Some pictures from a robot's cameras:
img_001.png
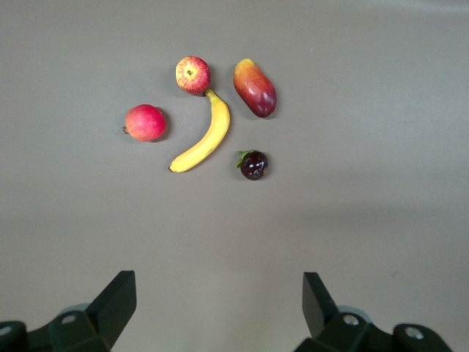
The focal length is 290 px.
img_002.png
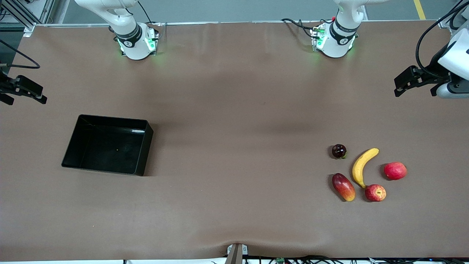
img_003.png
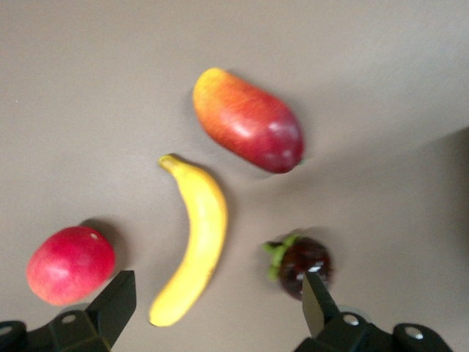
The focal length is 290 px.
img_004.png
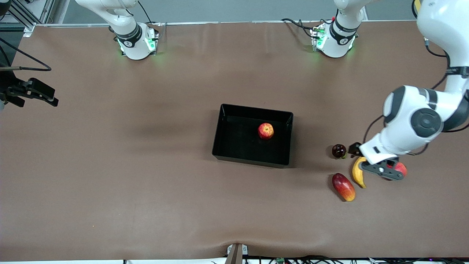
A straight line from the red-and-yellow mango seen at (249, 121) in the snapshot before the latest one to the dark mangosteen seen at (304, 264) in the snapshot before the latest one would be 142 mm long.
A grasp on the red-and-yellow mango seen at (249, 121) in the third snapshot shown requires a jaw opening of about 62 mm.
